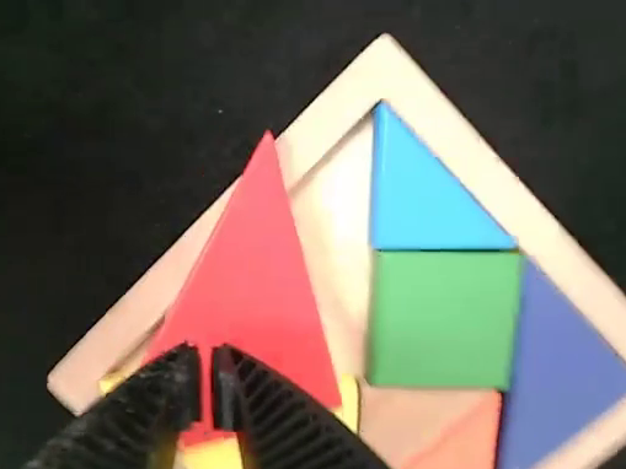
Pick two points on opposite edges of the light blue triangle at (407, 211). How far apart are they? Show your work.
Physical size ≈ 2.6 cm
Edges: (372, 244), (449, 172)
Size in the image = √((449 − 372)² + (244 − 172)²) = 105 px
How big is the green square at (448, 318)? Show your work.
Physical size ≈ 3.8 cm
Edges: (370, 316), (516, 321)
Size in the image = √((516 − 370)² + (321 − 316)²) = 146 px
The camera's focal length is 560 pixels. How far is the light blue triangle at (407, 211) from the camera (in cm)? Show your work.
Depth = focal length × physical size / size in the image = 560 × 2.6 / 105 = 13.9 cm
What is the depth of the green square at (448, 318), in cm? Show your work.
Depth = focal length × physical size / size in the image = 560 × 3.8 / 146 = 14.6 cm
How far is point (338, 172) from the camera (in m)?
0.143
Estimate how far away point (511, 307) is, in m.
0.146
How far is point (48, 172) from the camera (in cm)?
14.3
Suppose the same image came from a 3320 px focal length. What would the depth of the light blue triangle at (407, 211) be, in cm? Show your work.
Depth = focal length × physical size / size in the image = 3320 × 2.6 / 105 = 82.2 cm
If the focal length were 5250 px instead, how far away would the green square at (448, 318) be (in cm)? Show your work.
Depth = focal length × physical size / size in the image = 5250 × 3.8 / 146 = 136.6 cm
